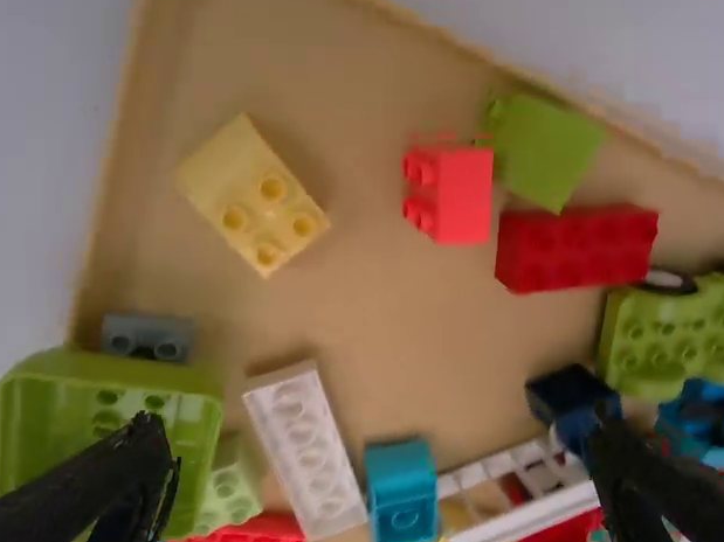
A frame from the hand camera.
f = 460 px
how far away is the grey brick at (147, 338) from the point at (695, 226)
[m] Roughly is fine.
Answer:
0.26 m
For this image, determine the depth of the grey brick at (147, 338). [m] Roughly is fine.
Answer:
0.17 m
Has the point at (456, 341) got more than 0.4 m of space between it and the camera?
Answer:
no
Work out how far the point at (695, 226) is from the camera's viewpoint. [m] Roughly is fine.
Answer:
0.22 m
